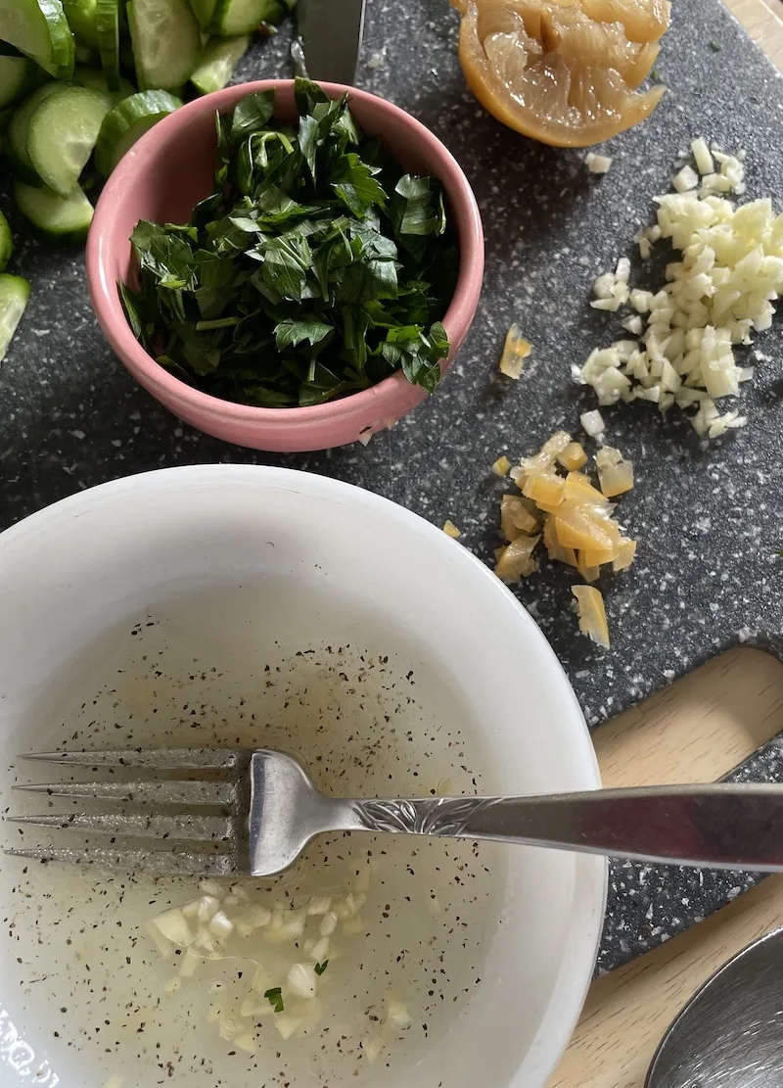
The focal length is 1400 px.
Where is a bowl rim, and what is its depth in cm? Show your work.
Pixel: (236, 408)
Edge pixels: (89, 291), (481, 232)
Apparent size = sqrt((481 - 89)**2 + (291 - 232)**2) = 396 px
True size ~ 8.9 cm
Distance = focal length * true size / apparent size = 1400 * 8.9 / 396 = 31.5 cm
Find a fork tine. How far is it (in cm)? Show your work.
Pixel: (148, 757)
Edge pixels: (18, 757), (248, 755)
Apparent size = sqrt((248 - 18)**2 + (757 - 755)**2) = 230 px
True size ~ 5.4 cm
Distance = focal length * true size / apparent size = 1400 * 5.4 / 230 = 32.9 cm
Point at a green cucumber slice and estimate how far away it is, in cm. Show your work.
Pixel: (66, 135)
Edge pixels: (48, 185), (82, 87)
Apparent size = sqrt((82 - 48)**2 + (185 - 87)**2) = 104 px
True size ~ 2.5 cm
Distance = focal length * true size / apparent size = 1400 * 2.5 / 104 = 33.7 cm
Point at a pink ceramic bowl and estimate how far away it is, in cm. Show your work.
Pixel: (185, 184)
Edge pixels: (100, 197), (459, 347)
Apparent size = sqrt((459 - 100)**2 + (347 - 197)**2) = 389 px
True size ~ 8.9 cm
Distance = focal length * true size / apparent size = 1400 * 8.9 / 389 = 32.0 cm
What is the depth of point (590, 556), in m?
0.342
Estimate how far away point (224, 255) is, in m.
0.315
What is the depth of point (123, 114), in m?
0.342
